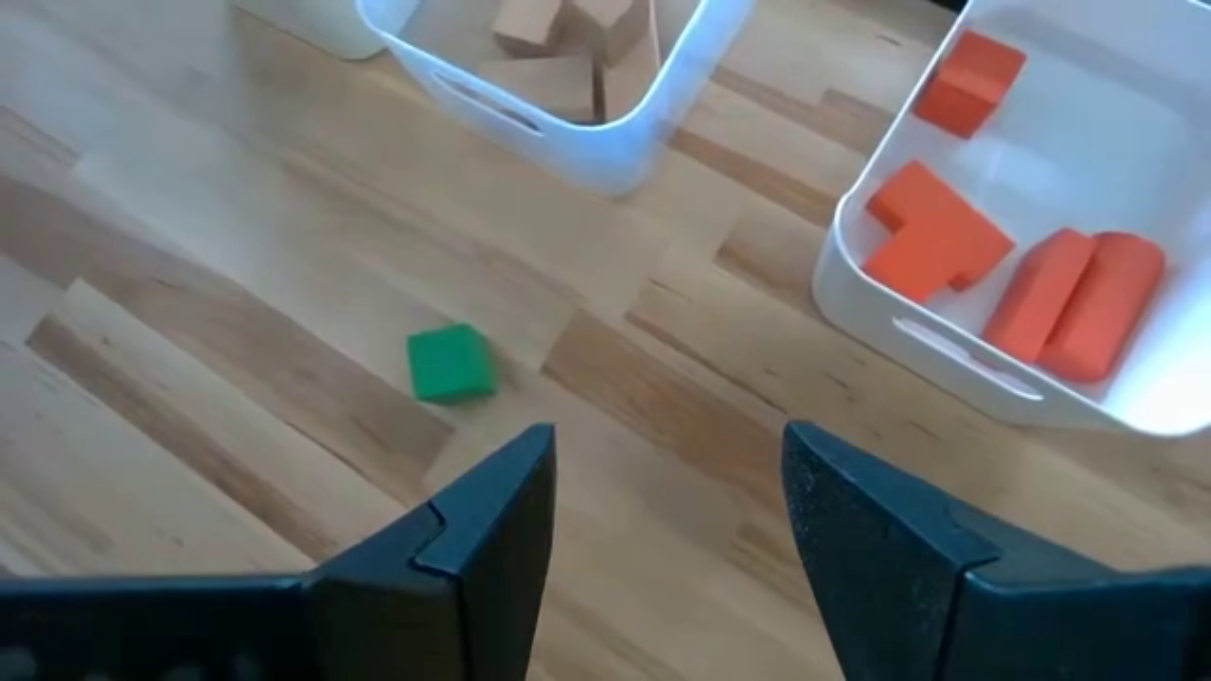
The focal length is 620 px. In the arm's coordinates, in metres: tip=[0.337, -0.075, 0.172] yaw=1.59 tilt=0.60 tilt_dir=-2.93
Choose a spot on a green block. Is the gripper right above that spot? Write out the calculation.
Green block: pixel (451, 366)
Spot straight below the gripper: (690, 469)
Offset right in the picture ≈ -0.104 m
Offset up in the picture ≈ 0.045 m
Picture right, in the arm's axes = (cos(yaw), sin(yaw)) = (cos(1.59), sin(1.59)) = (-0.019, 1.000)
Picture up, in the arm's axes = (-sin(yaw), cos(yaw)) = (-1.000, -0.019)
Move = offset right × picture right + offset up × picture up = -0.104 × (-0.019, 1.000) + 0.045 × (-1.000, -0.019) = (-0.043, -0.105) m
Target = tip + move = (0.337, -0.075) + (-0.043, -0.105) = (0.294, -0.180) m
Length of the move = √((-0.043)² + (-0.105)²) = 0.113 m
Lined up (within 0.02 m)? 0.113 ≥ 0.02, so no
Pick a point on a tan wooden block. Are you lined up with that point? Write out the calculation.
Tan wooden block: pixel (519, 29)
Spot straight below the gripper: (690, 469)
Offset right in the picture ≈ -0.084 m
Offset up in the picture ≈ 0.227 m
Picture right, in the arm's axes = (cos(yaw), sin(yaw)) = (cos(1.59), sin(1.59)) = (-0.019, 1.000)
Picture up, in the arm's axes = (-sin(yaw), cos(yaw)) = (-1.000, -0.019)
Move = offset right × picture right + offset up × picture up = -0.084 × (-0.019, 1.000) + 0.227 × (-1.000, -0.019) = (-0.225, -0.088) m
Target = tip + move = (0.337, -0.075) + (-0.225, -0.088) = (0.112, -0.163) m
Length of the move = √((-0.225)² + (-0.088)²) = 0.242 m
Lined up (within 0.02 m)? 0.242 ≥ 0.02, so no
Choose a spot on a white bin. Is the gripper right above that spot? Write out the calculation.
White bin: pixel (1087, 159)
Spot straight below the gripper: (690, 469)
Offset right in the picture ≈ 0.195 m
Offset up in the picture ≈ 0.146 m
Picture right, in the arm's axes = (cos(yaw), sin(yaw)) = (cos(1.59), sin(1.59)) = (-0.019, 1.000)
Picture up, in the arm's axes = (-sin(yaw), cos(yaw)) = (-1.000, -0.019)
Move = offset right × picture right + offset up × picture up = 0.195 × (-0.019, 1.000) + 0.146 × (-1.000, -0.019) = (-0.150, 0.192) m
Target = tip + move = (0.337, -0.075) + (-0.150, 0.192) = (0.187, 0.117) m
Length of the move = √((-0.150)² + 0.192²) = 0.244 m
Lined up (within 0.02 m)? 0.244 ≥ 0.02, so no
